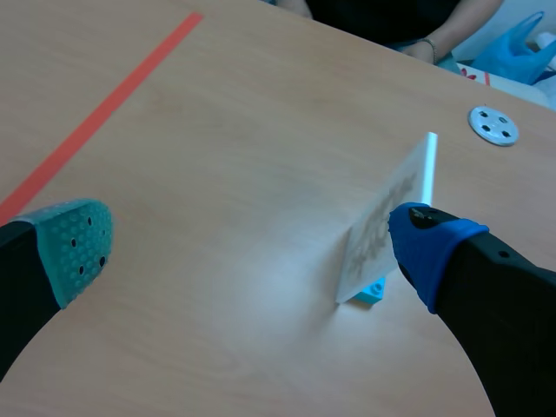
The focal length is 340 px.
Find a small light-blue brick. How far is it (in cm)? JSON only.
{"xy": [373, 293], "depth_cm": 31.1}
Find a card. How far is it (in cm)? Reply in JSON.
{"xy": [369, 260], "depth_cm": 26.7}
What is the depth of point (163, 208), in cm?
33.8
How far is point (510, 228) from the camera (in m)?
0.407
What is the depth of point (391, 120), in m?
0.468
